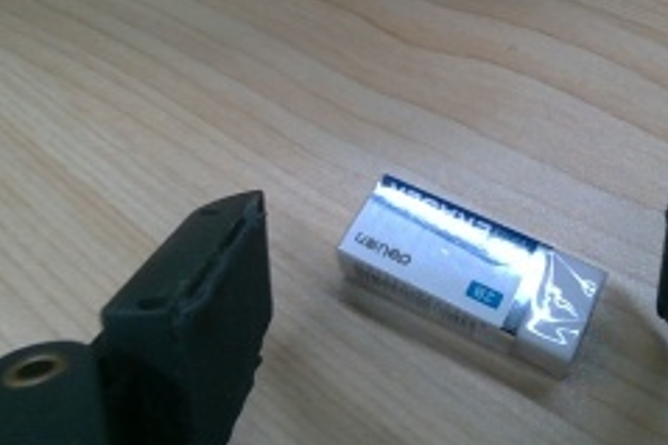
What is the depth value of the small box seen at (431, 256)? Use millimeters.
104 mm
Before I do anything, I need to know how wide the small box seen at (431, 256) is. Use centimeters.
1.9 cm
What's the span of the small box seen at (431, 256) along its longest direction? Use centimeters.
4.3 cm
